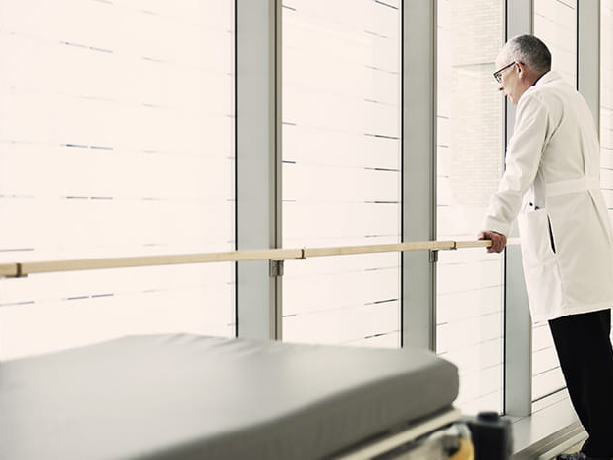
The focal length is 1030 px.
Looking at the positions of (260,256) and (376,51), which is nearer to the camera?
(260,256)

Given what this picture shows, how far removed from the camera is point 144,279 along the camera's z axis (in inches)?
104

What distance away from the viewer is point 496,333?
449 centimetres

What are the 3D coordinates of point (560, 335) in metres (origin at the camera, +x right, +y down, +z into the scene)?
(0.95, 0.39, 3.78)

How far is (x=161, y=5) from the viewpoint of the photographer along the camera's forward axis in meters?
2.75

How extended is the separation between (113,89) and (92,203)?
0.98 feet

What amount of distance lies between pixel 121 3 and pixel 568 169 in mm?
1847

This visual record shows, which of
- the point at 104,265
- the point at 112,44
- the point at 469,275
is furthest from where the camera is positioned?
the point at 469,275

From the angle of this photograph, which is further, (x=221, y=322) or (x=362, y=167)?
(x=362, y=167)

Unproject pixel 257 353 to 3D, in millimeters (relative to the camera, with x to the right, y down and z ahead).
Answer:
(-80, 203, 1688)

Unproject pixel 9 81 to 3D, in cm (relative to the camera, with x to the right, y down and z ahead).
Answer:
(-65, -32, 231)

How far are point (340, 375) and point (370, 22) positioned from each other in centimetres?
232

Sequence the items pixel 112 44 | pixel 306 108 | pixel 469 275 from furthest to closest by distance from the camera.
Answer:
pixel 469 275 > pixel 306 108 > pixel 112 44

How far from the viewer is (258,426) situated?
1218 mm

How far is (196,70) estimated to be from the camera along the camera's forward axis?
113 inches

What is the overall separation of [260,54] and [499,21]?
197cm

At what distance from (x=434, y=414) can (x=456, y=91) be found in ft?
9.12

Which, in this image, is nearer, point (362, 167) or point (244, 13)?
point (244, 13)

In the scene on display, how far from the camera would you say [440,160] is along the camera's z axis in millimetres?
4067

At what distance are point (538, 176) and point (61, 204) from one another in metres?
2.00

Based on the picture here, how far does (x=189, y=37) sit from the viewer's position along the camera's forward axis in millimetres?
2836

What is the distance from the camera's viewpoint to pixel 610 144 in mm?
6142

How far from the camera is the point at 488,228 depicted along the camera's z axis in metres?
3.50
